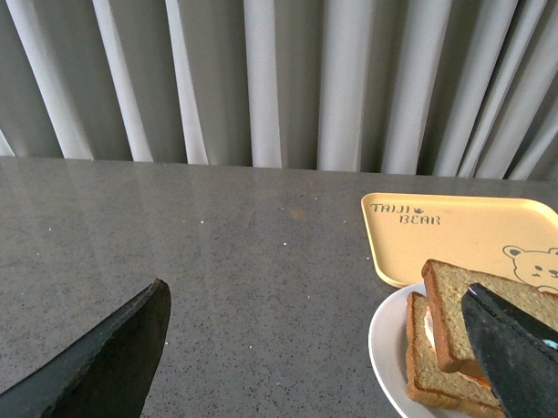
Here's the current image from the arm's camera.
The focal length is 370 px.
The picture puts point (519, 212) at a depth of fifty-eight centimetres.
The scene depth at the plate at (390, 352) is thirty-three centimetres.
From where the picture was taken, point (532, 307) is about thirty-two centimetres away.
